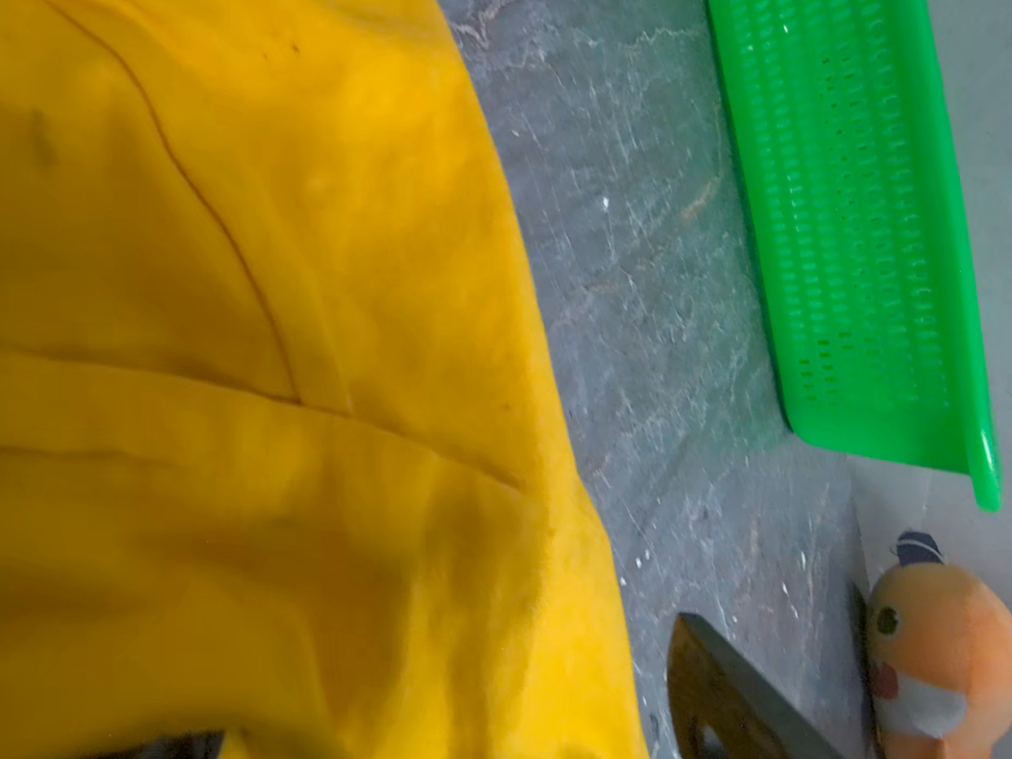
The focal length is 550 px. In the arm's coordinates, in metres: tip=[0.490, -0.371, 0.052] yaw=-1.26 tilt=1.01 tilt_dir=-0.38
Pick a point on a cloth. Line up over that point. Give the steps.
Cloth: pixel (68, 90)
Going straight down, the gripper lands at: (399, 641)
Error right in the picture ≈ -0.063 m
Error up in the picture ≈ 0.084 m
Picture right, in the arm's axes = (cos(yaw), sin(yaw)) = (cos(-1.26), sin(-1.26)) = (0.306, -0.952)
Picture up, in the arm's axes = (-sin(yaw), cos(yaw)) = (0.952, 0.306)
Move = error right × picture right + error up × picture up = -0.063 × (0.306, -0.952) + 0.084 × (0.952, 0.306) = (0.061, 0.086) m
Target = tip + move = (0.490, -0.371) + (0.061, 0.086) = (0.551, -0.285) m
Length of the move = √(0.061² + 0.086²) = 0.105 m
Lined up before the move (within 0.02 m)? 0.105 ≥ 0.02, so no
